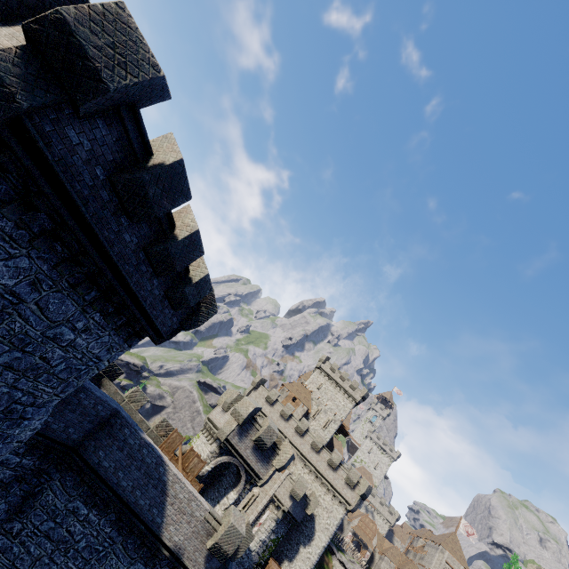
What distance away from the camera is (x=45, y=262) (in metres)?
7.41

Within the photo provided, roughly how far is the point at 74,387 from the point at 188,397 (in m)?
75.9

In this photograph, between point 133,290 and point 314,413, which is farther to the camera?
point 314,413

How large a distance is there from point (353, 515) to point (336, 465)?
4735 centimetres

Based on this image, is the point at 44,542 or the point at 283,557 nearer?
the point at 44,542

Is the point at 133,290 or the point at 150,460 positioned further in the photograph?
the point at 150,460

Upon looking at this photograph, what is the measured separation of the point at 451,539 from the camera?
64000mm

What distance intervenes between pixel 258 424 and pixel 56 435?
14.1m

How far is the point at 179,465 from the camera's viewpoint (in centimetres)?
2008

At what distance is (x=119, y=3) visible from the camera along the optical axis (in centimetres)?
535

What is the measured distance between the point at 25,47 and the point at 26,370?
346 inches

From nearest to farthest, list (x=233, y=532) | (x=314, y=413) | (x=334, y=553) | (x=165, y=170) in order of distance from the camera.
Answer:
(x=165, y=170) → (x=233, y=532) → (x=314, y=413) → (x=334, y=553)

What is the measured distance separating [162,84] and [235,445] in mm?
23874

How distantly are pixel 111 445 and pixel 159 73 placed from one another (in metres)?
18.2

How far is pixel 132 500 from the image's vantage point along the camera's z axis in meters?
15.9

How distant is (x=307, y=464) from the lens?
39.0 meters

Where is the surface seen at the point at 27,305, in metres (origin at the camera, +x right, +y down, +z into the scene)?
(-7.00, 0.57, 7.74)

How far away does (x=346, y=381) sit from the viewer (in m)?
57.8

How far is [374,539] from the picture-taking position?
66.4 m

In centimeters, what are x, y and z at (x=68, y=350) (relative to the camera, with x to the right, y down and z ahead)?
(-747, 229, 982)

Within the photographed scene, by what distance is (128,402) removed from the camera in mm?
20016

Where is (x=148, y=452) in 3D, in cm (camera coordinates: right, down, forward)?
(-796, 977, 1659)

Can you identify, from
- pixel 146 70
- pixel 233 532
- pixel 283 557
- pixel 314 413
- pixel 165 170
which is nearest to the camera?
pixel 146 70
